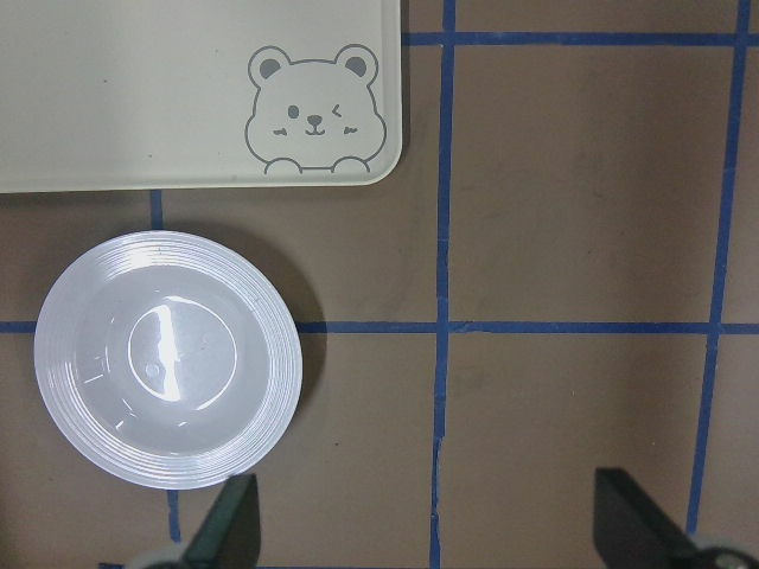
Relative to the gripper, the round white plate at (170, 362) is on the left.
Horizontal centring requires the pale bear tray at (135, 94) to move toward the right.
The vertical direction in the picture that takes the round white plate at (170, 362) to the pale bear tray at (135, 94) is up.
